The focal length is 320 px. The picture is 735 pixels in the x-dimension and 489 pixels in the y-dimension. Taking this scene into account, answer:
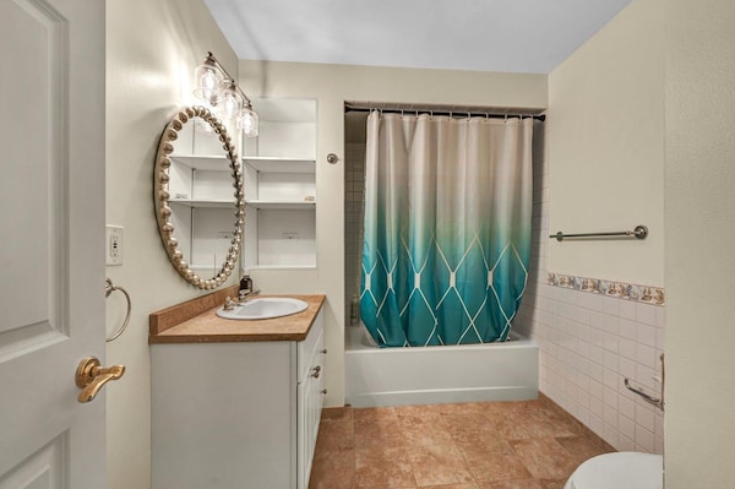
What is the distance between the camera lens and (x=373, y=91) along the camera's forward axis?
2179 millimetres

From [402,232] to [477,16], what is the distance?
4.34 feet

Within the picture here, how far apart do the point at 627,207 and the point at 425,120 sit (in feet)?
4.33

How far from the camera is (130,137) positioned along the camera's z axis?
43.2 inches

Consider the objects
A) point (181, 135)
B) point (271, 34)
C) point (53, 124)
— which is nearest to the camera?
point (53, 124)

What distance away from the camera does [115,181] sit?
1037 mm

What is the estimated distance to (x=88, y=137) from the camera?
1.95 ft

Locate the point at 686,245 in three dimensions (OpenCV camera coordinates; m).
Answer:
(0.52, 0.00, 0.50)

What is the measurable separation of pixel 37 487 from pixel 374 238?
186 centimetres

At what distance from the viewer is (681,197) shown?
19.9 inches

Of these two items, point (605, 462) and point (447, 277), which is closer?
point (605, 462)

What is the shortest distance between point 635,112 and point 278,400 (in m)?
2.11

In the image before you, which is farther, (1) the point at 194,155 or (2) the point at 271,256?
(2) the point at 271,256

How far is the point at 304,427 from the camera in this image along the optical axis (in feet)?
4.32

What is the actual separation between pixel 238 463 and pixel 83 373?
887mm

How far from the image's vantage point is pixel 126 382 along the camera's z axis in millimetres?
1088

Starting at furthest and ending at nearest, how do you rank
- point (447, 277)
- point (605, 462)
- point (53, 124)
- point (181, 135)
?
point (447, 277), point (181, 135), point (605, 462), point (53, 124)

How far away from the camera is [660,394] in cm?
139

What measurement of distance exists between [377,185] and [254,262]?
103 centimetres

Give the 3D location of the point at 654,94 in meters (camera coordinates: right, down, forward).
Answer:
(1.33, -0.69, 1.43)

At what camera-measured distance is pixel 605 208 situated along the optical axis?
1709mm

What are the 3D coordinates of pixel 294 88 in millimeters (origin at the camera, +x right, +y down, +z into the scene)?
(-484, -1040, 2129)

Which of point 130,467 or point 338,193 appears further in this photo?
point 338,193
